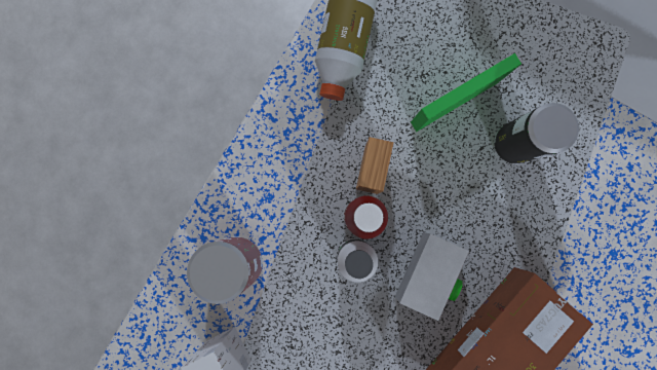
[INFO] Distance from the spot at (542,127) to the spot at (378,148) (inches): 6.8 in
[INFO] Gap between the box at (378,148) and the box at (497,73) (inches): 1.8 in
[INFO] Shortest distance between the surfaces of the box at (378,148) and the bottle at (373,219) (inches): 0.3 in
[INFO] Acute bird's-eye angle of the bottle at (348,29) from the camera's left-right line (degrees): 77 degrees
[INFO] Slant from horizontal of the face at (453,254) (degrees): 0 degrees
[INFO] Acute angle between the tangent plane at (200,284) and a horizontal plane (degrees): 0 degrees
